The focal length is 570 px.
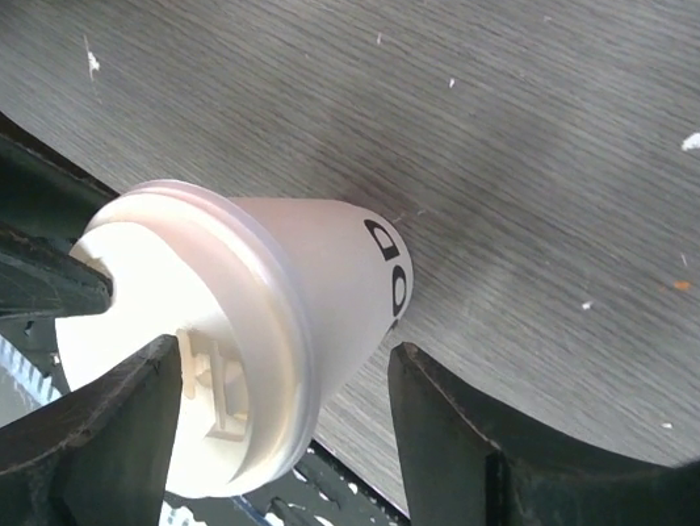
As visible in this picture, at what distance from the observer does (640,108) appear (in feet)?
0.639

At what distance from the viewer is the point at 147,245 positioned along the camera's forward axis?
13.8 centimetres

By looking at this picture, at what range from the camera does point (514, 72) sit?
209 mm

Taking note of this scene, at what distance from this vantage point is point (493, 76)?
21.3cm

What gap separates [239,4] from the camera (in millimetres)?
253

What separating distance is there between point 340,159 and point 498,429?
0.173 meters

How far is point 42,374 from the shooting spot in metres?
0.366

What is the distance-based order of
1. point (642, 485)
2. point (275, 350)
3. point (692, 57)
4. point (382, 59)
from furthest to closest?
1. point (382, 59)
2. point (692, 57)
3. point (275, 350)
4. point (642, 485)

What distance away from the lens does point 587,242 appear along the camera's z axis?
0.685 ft

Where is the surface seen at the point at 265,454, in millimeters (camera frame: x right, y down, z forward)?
(-21, 48, 139)

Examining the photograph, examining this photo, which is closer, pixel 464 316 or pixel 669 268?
pixel 669 268

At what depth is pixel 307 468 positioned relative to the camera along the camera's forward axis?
0.929 feet

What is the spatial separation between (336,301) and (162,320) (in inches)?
1.86

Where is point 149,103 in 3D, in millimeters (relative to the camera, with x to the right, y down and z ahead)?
(-104, -82, 286)

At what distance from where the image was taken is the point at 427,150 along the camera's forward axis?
0.746 feet

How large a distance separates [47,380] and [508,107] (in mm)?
333

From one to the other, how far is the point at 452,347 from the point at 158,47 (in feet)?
0.658

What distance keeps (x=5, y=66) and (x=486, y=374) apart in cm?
32.8

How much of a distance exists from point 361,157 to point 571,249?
0.089 metres

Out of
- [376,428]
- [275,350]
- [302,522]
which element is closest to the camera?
[275,350]

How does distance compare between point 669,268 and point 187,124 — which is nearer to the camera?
point 669,268

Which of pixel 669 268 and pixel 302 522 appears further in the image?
pixel 302 522

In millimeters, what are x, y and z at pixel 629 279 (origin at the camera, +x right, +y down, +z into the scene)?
(96, 6, 205)
